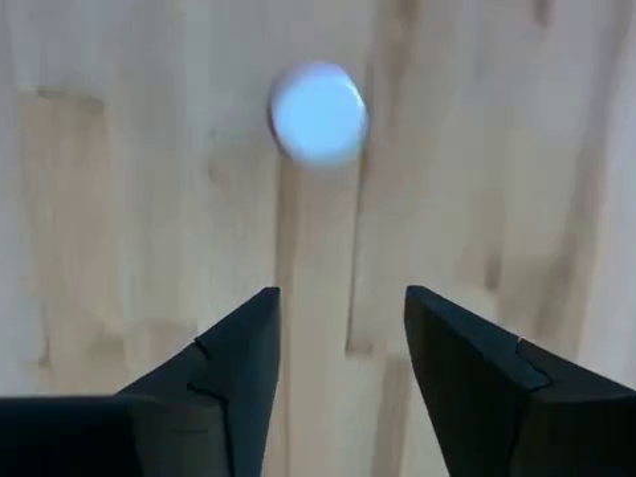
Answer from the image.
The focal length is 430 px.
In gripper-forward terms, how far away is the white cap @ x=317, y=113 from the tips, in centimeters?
around 3.6 centimeters
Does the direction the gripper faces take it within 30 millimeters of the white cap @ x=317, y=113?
nope
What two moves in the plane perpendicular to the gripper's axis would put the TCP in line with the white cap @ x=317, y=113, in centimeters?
0.9 centimeters left; 4.5 centimeters up
